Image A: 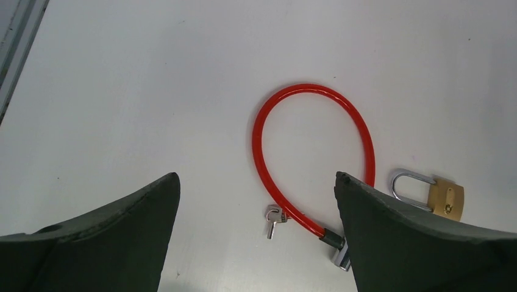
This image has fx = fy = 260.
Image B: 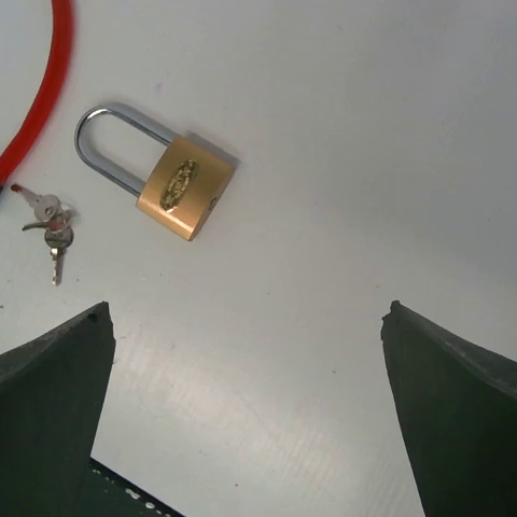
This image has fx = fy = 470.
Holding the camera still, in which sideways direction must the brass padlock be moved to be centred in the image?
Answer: Right
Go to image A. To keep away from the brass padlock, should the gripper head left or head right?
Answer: Left
